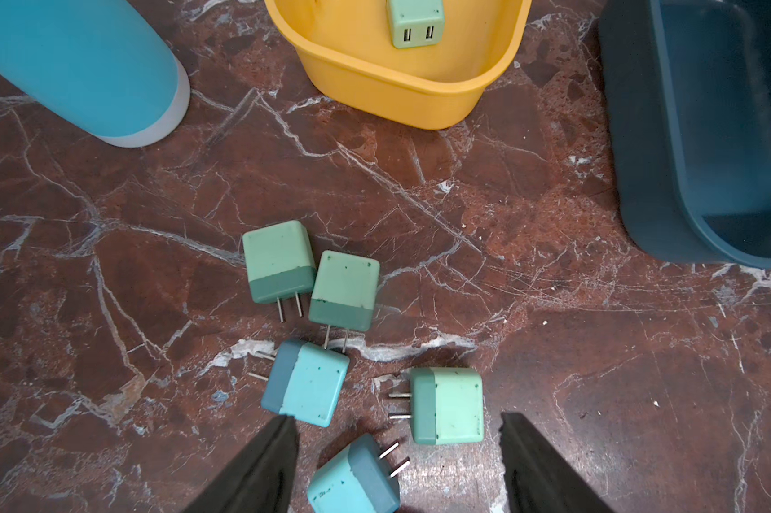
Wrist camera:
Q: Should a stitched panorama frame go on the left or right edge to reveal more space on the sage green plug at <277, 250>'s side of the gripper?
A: Left
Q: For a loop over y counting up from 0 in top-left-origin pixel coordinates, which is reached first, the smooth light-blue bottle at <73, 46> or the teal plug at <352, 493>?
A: The smooth light-blue bottle
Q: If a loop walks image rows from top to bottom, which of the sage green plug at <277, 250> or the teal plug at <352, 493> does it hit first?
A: The sage green plug
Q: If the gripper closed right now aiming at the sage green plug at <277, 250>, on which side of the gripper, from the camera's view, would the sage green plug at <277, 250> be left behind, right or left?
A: Left
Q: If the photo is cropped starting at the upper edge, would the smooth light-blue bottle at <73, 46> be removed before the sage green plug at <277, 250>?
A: Yes
